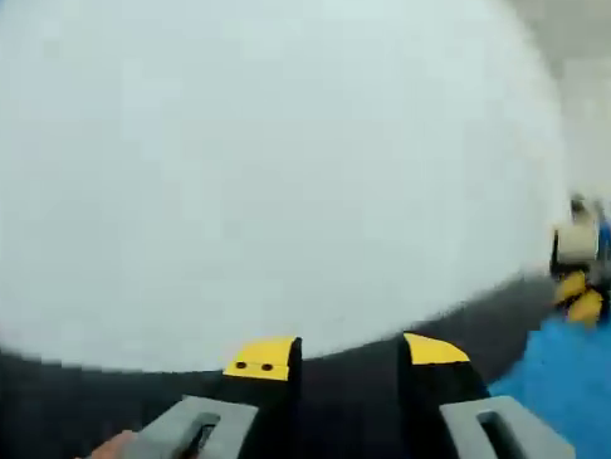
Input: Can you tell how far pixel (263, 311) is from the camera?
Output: approximately 22.3 cm
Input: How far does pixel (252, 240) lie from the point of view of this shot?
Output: approximately 21.7 cm
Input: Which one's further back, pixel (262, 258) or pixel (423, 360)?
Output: pixel (262, 258)
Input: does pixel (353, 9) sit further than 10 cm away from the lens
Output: yes
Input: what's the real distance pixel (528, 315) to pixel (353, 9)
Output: approximately 50.2 cm
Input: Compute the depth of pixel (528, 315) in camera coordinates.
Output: approximately 27.8 cm
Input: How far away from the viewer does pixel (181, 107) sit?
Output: approximately 18.4 cm
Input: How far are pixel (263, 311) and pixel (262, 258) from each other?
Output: approximately 4.6 cm
